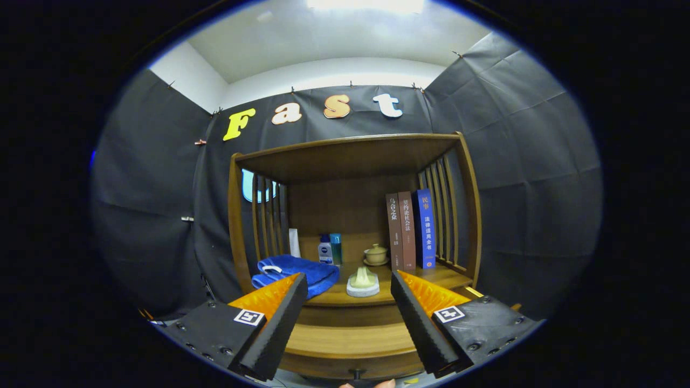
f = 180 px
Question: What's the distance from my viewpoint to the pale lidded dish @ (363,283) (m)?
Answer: 0.340 meters

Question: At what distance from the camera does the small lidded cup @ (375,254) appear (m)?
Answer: 0.540 meters

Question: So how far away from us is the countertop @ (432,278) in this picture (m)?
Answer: 0.371 meters

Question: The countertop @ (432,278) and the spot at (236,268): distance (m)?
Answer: 0.471 meters

